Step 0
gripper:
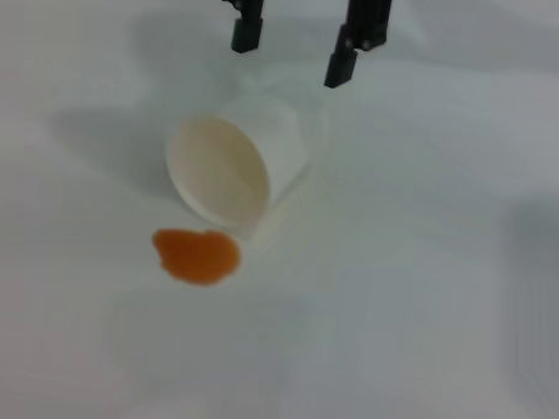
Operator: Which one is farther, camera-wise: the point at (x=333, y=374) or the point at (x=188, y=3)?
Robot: the point at (x=188, y=3)
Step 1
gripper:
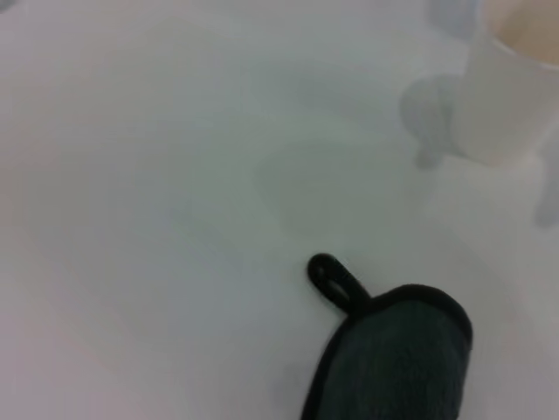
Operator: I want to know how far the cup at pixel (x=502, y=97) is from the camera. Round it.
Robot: 0.27 m
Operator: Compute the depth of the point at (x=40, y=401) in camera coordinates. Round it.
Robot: 0.23 m
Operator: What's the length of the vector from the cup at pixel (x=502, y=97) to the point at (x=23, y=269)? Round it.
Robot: 0.25 m
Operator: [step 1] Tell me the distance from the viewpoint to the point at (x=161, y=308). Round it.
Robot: 0.25 m
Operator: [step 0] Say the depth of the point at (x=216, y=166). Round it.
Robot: 0.43 m
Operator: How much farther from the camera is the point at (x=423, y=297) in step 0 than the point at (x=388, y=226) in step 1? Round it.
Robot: 0.12 m
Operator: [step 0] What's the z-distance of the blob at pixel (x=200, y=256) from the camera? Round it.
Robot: 0.41 m
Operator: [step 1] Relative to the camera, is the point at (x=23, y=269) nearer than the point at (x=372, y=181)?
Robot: yes
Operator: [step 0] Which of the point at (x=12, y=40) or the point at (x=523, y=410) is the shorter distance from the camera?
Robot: the point at (x=523, y=410)
